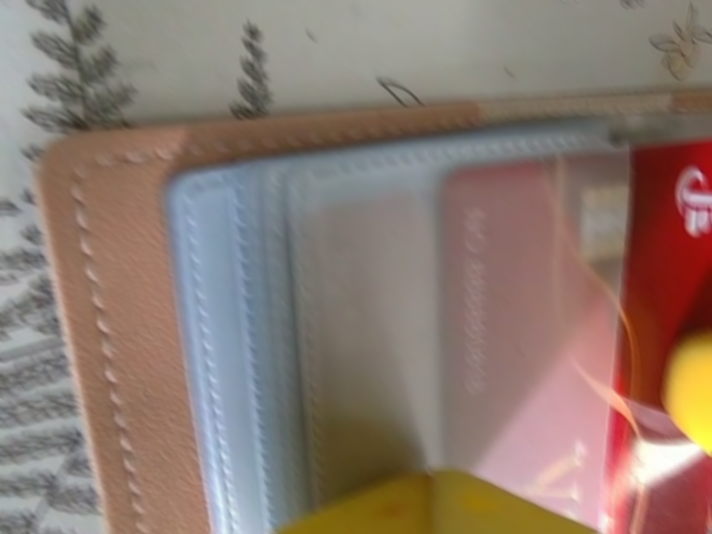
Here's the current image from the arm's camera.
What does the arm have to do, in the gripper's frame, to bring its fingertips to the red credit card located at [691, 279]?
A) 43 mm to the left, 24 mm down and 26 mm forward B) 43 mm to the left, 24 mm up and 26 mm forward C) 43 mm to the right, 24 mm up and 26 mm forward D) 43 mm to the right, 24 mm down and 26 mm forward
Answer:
C)
